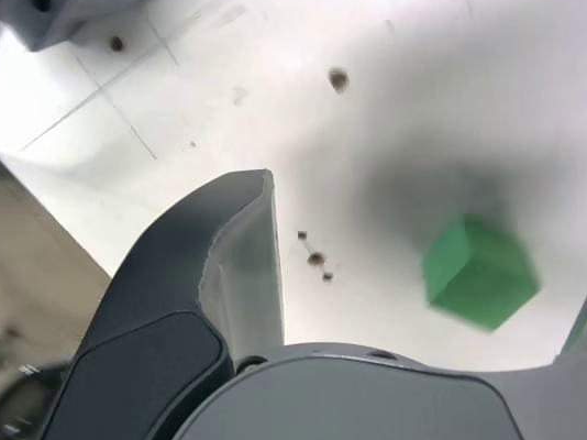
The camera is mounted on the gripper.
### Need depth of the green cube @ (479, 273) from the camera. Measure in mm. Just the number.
221

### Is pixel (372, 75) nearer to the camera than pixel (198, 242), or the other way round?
pixel (198, 242)

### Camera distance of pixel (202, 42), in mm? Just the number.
216

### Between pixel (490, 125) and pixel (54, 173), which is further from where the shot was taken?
pixel (54, 173)

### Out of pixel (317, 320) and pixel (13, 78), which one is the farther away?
pixel (317, 320)

